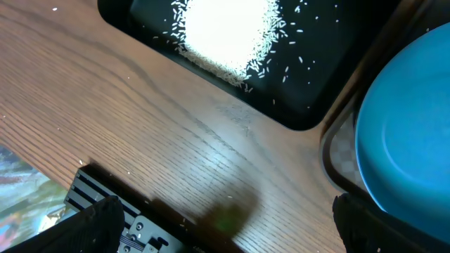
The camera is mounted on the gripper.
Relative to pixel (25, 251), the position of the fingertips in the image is higher.
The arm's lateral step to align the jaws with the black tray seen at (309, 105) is 9.1 centimetres right.
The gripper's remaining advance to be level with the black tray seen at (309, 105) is 16.7 centimetres.
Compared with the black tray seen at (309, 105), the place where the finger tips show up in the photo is lower.
